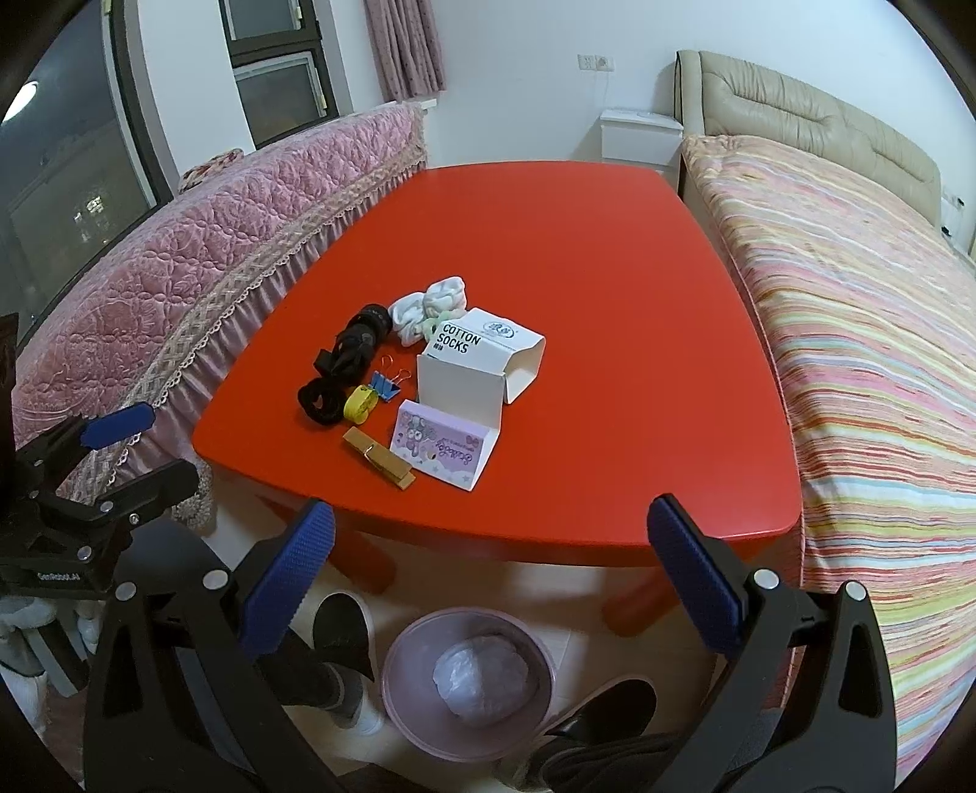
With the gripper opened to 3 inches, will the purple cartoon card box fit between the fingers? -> yes
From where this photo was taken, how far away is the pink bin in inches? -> 19.0
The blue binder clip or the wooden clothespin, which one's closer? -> wooden clothespin
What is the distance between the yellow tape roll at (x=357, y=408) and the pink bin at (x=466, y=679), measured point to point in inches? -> 20.0
